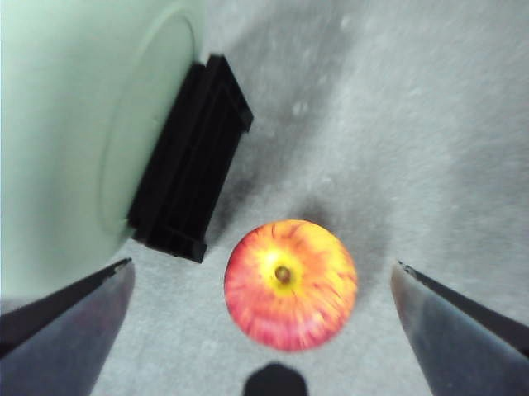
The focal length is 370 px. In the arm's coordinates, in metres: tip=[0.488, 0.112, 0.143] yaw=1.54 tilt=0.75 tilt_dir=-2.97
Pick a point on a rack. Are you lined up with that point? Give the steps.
Rack: at (192, 161)
Spot straight below the gripper: (289, 288)
Offset right in the image ≈ -0.057 m
Offset up in the image ≈ 0.073 m
Image right, in the arm's axes = (cos(yaw), sin(yaw)) = (cos(1.54), sin(1.54)) = (0.031, 1.000)
Image up, in the arm's axes = (-sin(yaw), cos(yaw)) = (-1.000, 0.031)
Move = offset right × image right + offset up × image up = -0.057 × (0.031, 1.000) + 0.073 × (-1.000, 0.031) = (-0.075, -0.055) m
Goal = tip + move = (0.488, 0.112) + (-0.075, -0.055) = (0.413, 0.057) m
Distance to move = √((-0.075)² + (-0.055)²) = 0.093 m
Lined up (within 0.02 m)? 0.093 ≥ 0.02, so no
